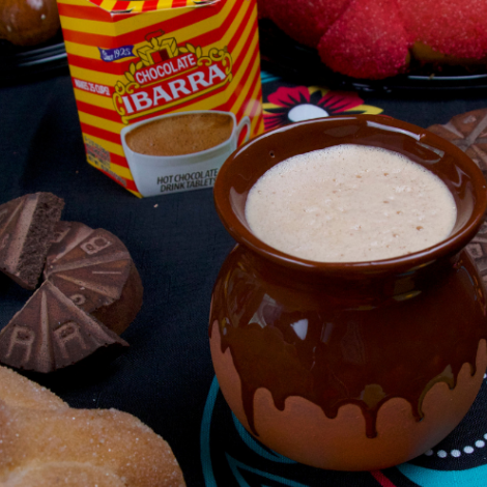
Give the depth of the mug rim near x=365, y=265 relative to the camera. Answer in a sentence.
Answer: The mug rim near x=365, y=265 is at a depth of 25.8 centimetres.
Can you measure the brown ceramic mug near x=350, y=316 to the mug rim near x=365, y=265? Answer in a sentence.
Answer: The actual distance between the brown ceramic mug near x=350, y=316 and the mug rim near x=365, y=265 is close to 2.2 centimetres.
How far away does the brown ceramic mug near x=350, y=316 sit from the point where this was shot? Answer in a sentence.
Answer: From where the picture was taken, the brown ceramic mug near x=350, y=316 is about 27.5 centimetres away.
